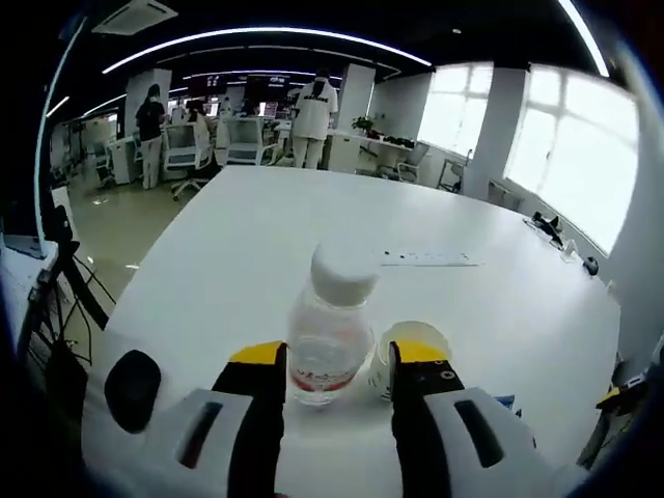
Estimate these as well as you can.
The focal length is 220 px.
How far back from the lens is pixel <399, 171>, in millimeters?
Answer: About 2897 mm.
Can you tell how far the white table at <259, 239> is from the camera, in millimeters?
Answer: Its depth is about 405 mm.
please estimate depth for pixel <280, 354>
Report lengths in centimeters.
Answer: It's about 9.3 cm away.
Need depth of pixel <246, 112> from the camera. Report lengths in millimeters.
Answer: Depth: 2182 mm.
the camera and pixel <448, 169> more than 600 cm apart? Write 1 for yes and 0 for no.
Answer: 0
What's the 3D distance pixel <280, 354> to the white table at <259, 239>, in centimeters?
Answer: The distance is about 34.3 cm.
